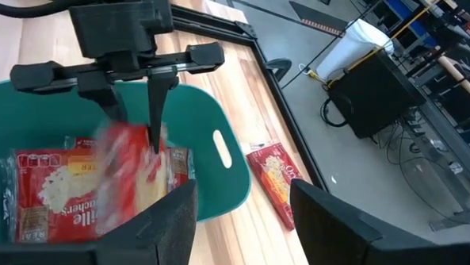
1. The teal basket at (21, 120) within 6 in of the fingers' ends? (yes/no)
No
